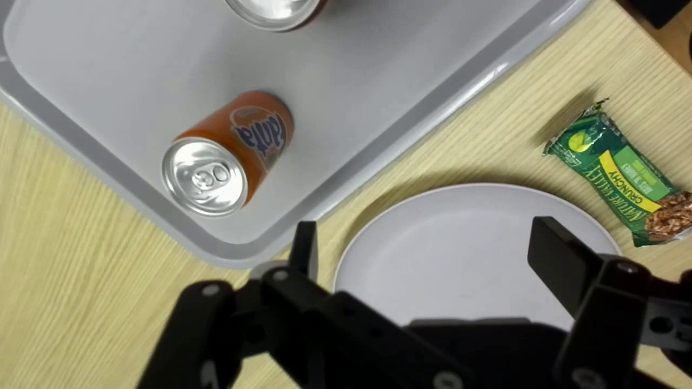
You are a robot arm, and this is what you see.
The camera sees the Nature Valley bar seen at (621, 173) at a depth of 28.3 cm.
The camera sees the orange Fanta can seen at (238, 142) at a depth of 23.5 cm.
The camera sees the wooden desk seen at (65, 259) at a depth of 43.5 cm.
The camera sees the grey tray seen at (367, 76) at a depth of 29.7 cm.
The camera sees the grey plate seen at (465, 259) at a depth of 36.2 cm.
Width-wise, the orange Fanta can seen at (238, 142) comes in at 5.5 cm.
